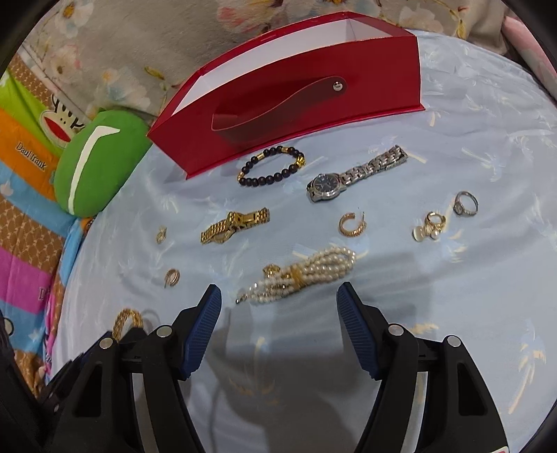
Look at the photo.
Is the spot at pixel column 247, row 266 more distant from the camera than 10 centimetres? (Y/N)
Y
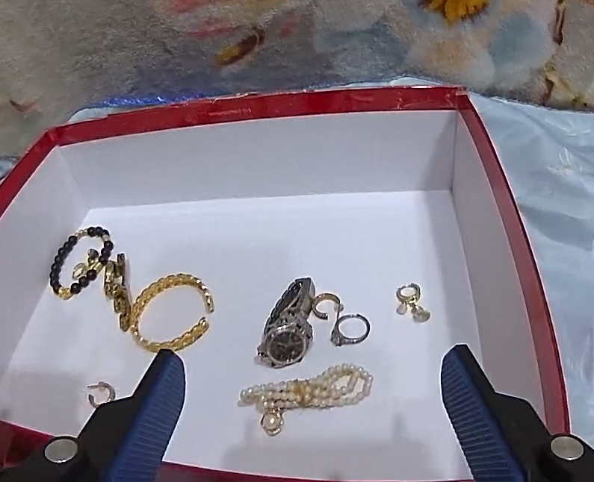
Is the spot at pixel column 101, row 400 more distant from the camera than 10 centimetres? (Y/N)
Y
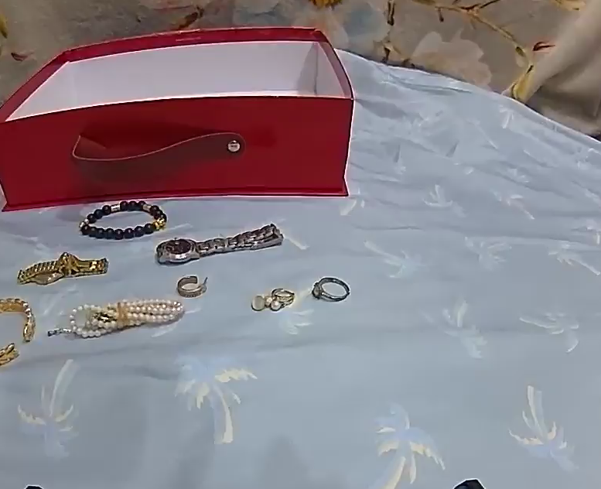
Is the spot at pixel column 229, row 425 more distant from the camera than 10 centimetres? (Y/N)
Y
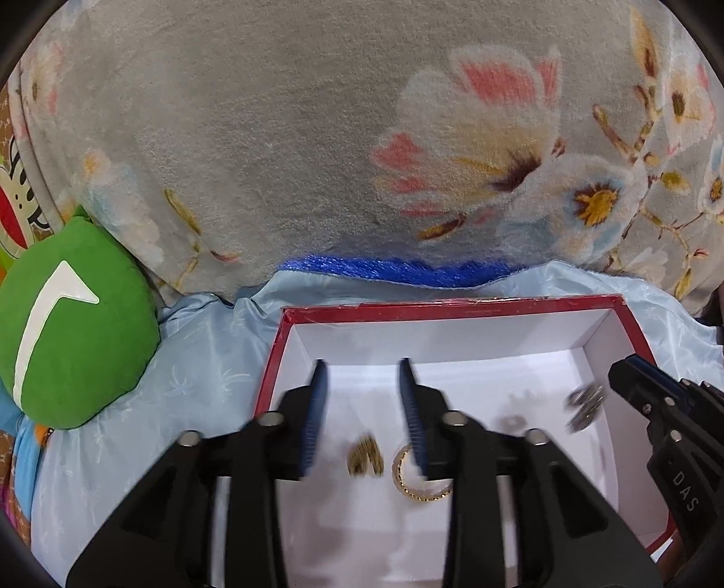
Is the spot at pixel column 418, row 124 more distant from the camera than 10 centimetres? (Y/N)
Y
